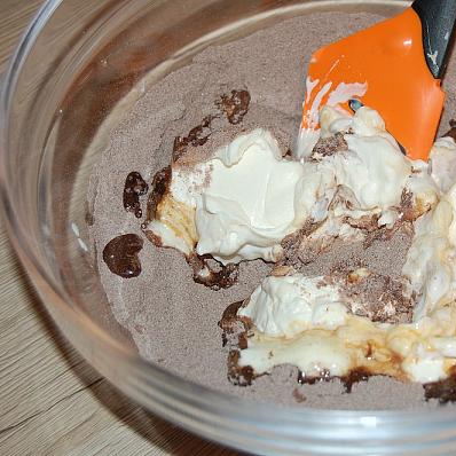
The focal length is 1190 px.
Prompt: Give me the range from the camera to the spot at <235, 52>. I need it in mm.
Response: 502

Prompt: What's the z-distance of the mixing bowl contents at <356, 233> from the camera in mm?
Response: 445

Prompt: Find out if the white cream dollop at <249, 201> is farther than 200 millimetres from the camera
Response: Yes.

Prompt: Depth of the spot at <417, 370> from the viewer in mm?
Response: 397

Prompt: Camera-to-spot at <431, 296> range in mm?
Response: 416

Prompt: Estimate how far from the lens the spot at <54, 165> is. I need it in mm.
Response: 457

